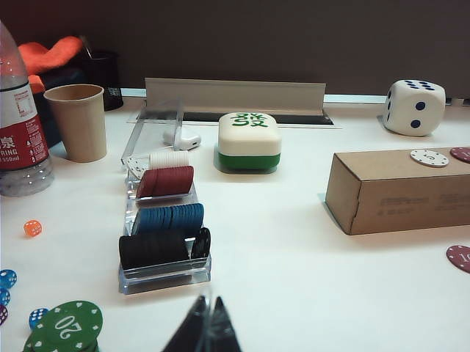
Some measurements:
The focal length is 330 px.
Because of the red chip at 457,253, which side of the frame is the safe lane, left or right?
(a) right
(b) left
(b) left
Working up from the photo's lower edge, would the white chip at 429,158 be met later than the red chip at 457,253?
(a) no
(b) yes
(b) yes
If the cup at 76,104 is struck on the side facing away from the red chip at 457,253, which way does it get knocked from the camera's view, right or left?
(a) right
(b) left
(a) right
